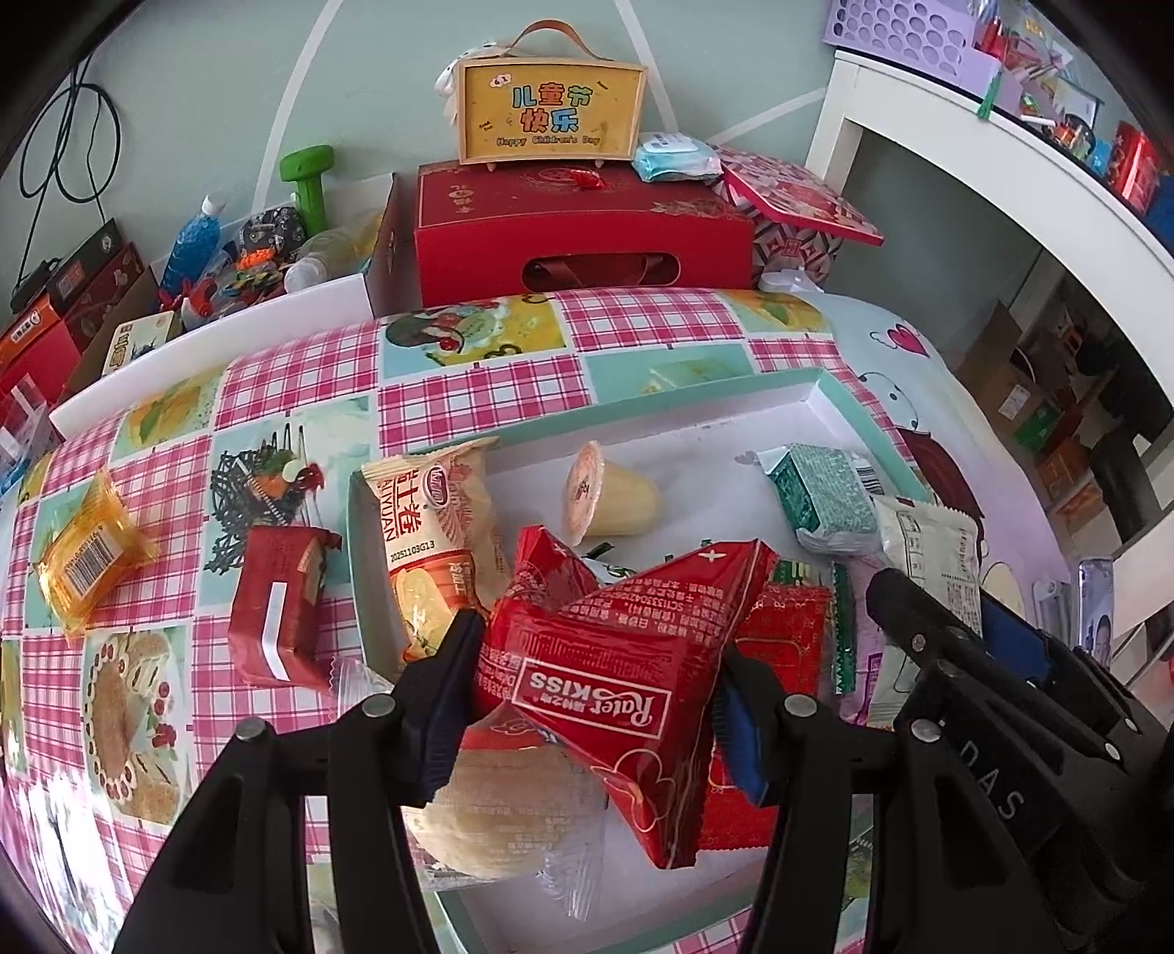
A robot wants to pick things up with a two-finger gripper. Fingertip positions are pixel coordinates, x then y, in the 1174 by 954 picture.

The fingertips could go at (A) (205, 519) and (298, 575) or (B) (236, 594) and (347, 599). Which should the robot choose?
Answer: B

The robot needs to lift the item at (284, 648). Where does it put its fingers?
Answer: [[225, 602], [361, 609]]

